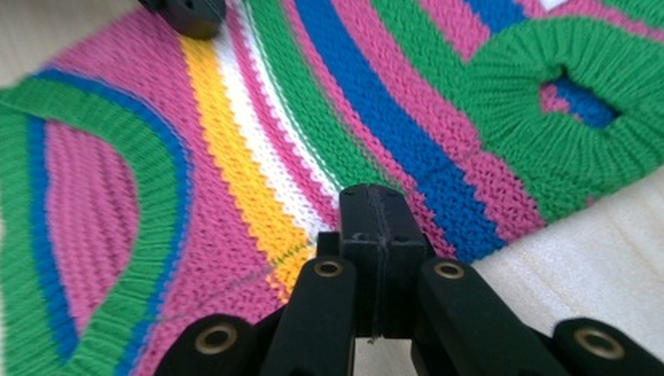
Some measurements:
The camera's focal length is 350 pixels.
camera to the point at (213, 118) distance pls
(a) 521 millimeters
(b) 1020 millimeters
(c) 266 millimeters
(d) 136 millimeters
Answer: d
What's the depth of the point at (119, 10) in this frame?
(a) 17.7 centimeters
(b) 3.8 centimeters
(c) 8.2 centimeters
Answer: a
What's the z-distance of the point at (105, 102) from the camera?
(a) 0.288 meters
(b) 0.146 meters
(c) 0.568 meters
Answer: b
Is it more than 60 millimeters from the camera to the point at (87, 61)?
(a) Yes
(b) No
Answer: a
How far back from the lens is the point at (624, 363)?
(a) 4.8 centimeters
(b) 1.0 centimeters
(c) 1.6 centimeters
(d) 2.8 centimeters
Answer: a
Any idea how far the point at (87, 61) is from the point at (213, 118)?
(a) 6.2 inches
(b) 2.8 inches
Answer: b
